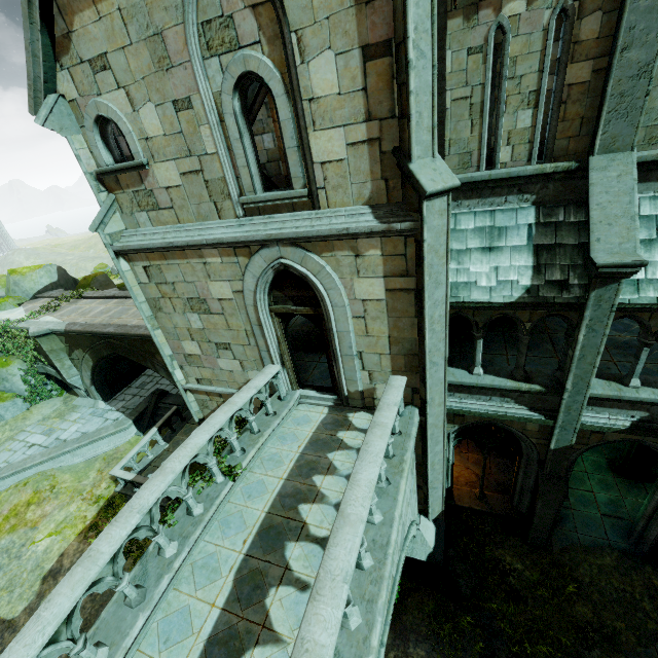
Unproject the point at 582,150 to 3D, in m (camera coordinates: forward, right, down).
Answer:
(6.47, 4.98, -3.51)

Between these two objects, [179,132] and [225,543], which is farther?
[179,132]

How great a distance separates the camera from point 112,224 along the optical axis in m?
7.99

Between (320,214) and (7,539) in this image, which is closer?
(320,214)

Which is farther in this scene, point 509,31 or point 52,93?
point 52,93

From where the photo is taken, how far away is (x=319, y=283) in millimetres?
6797

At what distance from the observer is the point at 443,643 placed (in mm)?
8914

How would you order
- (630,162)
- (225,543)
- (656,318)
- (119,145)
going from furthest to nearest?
(119,145) > (656,318) > (630,162) > (225,543)

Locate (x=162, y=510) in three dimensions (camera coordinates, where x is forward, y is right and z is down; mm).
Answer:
(13016, -6569, 7179)

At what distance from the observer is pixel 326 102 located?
5.29 metres

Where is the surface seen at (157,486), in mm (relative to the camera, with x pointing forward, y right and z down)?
(4988, -2595, 2393)

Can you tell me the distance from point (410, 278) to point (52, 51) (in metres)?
8.08

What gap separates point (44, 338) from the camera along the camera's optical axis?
16406 mm

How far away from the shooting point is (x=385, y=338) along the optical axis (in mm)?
7066

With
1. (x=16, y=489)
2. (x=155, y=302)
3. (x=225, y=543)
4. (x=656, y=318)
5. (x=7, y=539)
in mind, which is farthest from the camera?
(x=16, y=489)

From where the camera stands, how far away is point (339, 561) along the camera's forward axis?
3.71 m

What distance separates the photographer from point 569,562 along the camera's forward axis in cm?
981

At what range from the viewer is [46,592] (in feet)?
38.1

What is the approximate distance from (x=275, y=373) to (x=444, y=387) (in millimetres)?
3947

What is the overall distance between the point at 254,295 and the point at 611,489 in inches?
541

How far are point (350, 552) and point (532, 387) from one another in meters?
6.33

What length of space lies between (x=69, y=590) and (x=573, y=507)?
1381cm

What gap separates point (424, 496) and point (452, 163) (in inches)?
344
